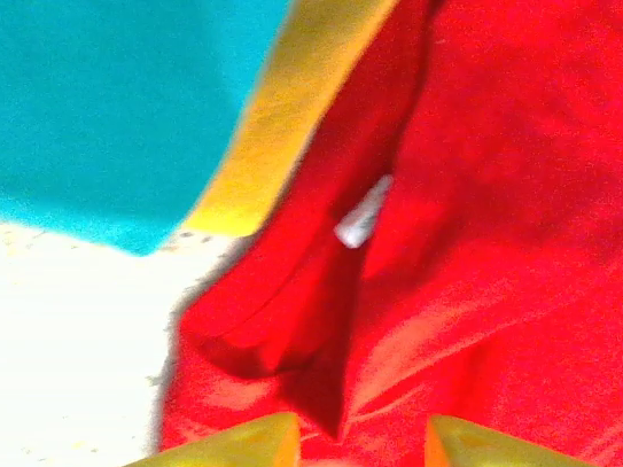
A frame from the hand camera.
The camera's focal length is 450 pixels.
Find the left/right offset of the red cloth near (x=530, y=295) relative to the tips of the gripper. Report lengths in millimetres. No need to be exact. -> Right 67 mm.
how far ahead along the gripper direction is the red cloth
Report lengths in millimetres. No need to be exact. -> 89 mm.
